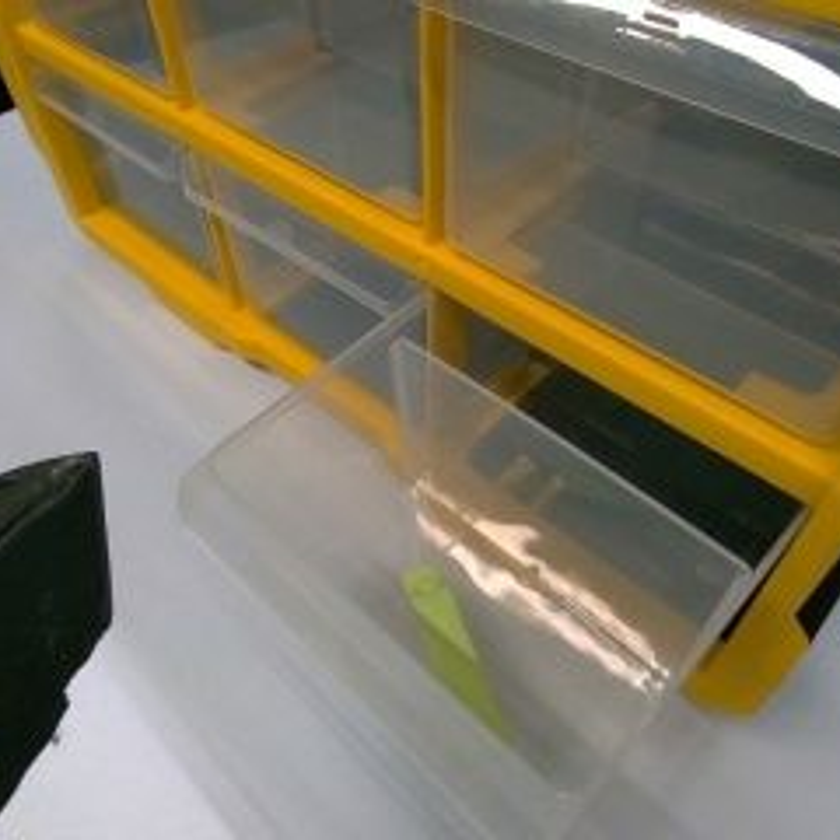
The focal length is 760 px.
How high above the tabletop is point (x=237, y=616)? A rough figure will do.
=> 0 centimeters
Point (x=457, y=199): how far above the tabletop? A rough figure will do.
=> 14 centimeters
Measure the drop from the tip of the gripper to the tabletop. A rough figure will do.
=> 16 centimeters
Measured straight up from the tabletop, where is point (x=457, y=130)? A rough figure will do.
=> 16 centimeters
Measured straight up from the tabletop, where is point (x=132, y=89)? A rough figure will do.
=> 12 centimeters
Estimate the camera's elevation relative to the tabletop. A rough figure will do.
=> 25 centimeters
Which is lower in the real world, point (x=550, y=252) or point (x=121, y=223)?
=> point (x=121, y=223)
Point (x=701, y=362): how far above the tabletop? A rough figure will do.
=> 13 centimeters
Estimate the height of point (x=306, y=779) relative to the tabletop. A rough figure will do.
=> 0 centimeters
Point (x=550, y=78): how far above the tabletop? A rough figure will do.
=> 18 centimeters
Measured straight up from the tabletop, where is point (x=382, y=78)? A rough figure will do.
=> 16 centimeters
